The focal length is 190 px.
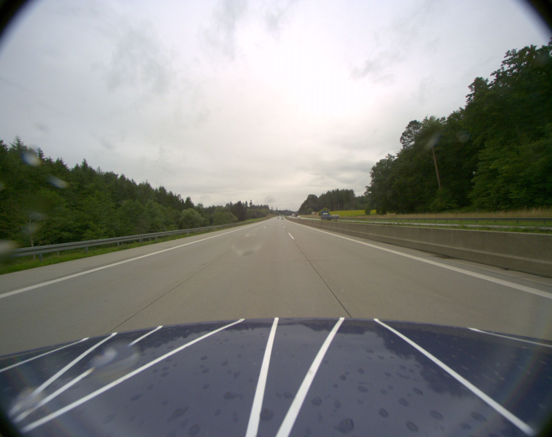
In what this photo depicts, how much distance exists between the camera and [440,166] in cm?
5653

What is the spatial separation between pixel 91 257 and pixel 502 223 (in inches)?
1367

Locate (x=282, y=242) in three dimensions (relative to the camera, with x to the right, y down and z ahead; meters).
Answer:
(0.39, 1.49, 13.31)

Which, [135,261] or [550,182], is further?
[550,182]

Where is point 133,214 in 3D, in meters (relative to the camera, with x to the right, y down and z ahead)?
(-35.19, -1.42, 47.42)

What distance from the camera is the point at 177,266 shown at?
7.34 m

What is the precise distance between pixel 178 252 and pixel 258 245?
14.8 feet

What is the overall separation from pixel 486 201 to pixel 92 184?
302 feet

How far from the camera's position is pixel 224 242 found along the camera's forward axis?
14.8 metres

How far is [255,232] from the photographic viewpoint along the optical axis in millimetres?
23034

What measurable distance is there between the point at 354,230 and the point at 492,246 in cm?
1008

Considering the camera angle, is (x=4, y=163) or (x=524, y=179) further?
(x=4, y=163)

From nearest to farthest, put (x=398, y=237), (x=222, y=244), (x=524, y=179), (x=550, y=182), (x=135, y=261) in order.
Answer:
(x=135, y=261) < (x=398, y=237) < (x=222, y=244) < (x=550, y=182) < (x=524, y=179)

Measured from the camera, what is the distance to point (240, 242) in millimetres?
14176

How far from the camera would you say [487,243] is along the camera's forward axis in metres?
5.70

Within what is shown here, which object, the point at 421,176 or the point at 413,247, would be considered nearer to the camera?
the point at 413,247

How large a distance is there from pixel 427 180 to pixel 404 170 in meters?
9.36

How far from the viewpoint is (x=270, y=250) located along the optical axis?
1019 centimetres

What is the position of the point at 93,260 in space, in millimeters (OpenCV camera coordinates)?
(-8812, 1892, 9310)

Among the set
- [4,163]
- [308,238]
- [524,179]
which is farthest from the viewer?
[4,163]

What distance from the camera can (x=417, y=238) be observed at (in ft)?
28.0

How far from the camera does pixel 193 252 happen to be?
33.8ft

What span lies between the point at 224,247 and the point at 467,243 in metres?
11.0
